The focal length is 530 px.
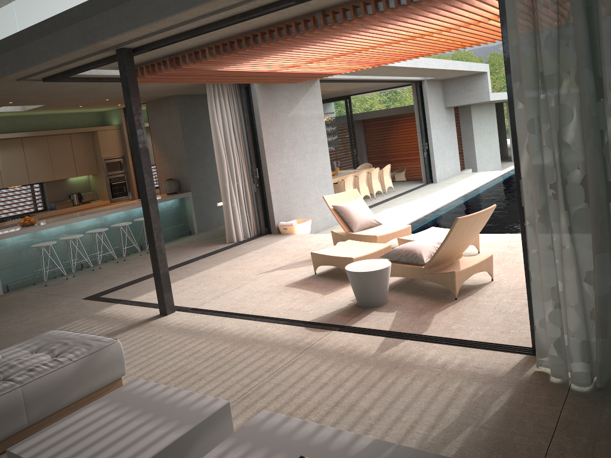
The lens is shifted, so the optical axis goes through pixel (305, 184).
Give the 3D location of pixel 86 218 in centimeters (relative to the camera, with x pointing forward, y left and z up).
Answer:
(920, 382, -59)

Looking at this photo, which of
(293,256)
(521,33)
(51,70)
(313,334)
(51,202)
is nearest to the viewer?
(521,33)

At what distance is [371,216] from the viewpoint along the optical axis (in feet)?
26.3

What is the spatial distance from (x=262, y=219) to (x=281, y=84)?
2.69m

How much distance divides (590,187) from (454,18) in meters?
2.93

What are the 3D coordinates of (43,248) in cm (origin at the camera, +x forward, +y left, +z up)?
(872, 434, -106)

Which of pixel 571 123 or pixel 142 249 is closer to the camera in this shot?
pixel 571 123

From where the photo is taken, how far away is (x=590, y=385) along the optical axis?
3.25m

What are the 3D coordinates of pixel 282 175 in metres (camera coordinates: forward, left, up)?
(10.27, 0.45, 0.19)

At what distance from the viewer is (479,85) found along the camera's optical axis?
16.9 metres

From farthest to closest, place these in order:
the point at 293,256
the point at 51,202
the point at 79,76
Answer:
the point at 51,202 → the point at 293,256 → the point at 79,76

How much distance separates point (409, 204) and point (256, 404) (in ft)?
33.1

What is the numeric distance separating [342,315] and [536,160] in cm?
262

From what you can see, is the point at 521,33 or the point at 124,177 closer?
the point at 521,33

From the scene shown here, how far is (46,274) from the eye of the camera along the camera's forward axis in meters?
8.73

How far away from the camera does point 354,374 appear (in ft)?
12.7

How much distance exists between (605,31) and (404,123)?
1915 centimetres

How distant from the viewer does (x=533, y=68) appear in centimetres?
321

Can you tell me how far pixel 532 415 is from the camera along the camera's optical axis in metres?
3.05

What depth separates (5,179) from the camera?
1032 centimetres

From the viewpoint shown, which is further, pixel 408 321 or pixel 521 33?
pixel 408 321

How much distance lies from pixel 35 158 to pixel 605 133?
10607mm

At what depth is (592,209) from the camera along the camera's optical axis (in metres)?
3.12
